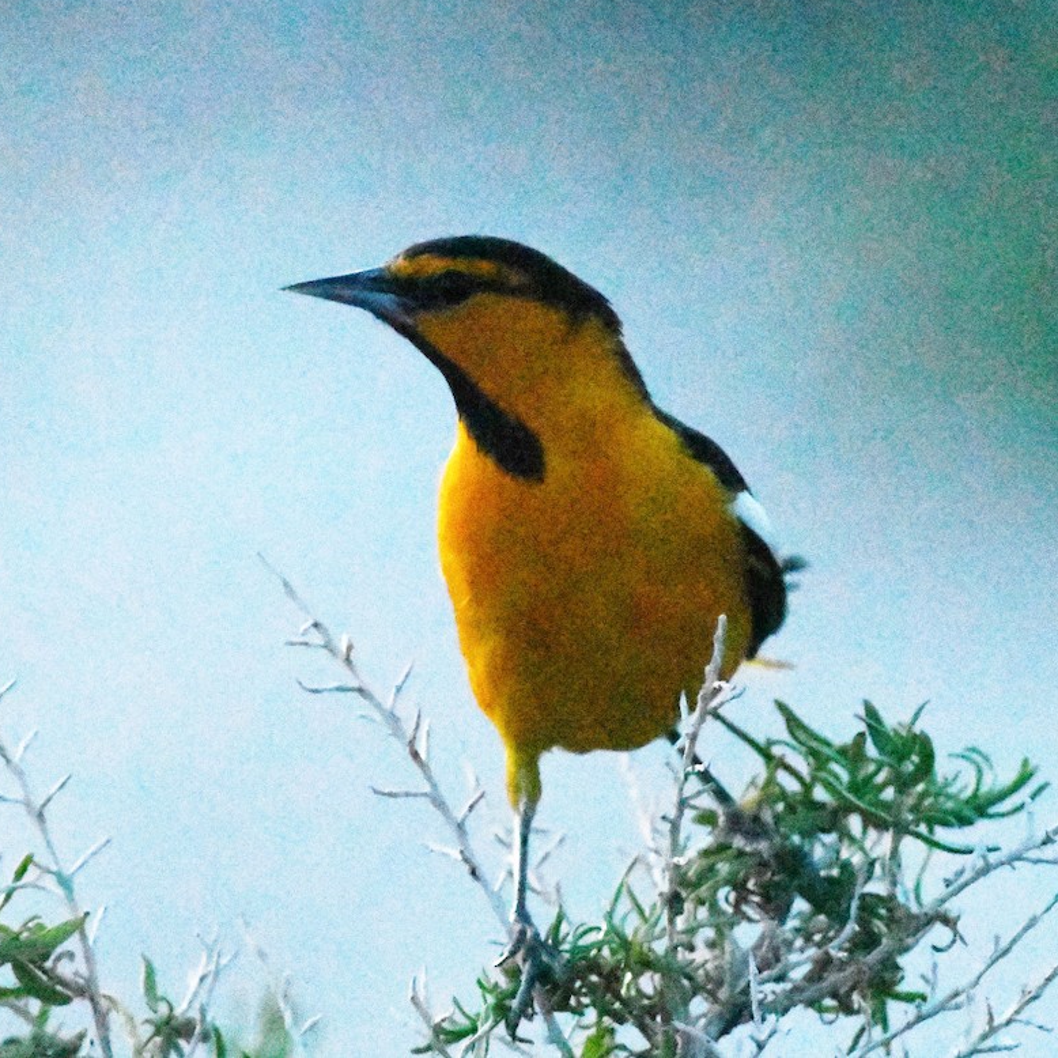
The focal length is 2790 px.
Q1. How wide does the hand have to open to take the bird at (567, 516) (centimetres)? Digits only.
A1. 6.1

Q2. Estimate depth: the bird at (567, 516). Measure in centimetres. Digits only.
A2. 55.5

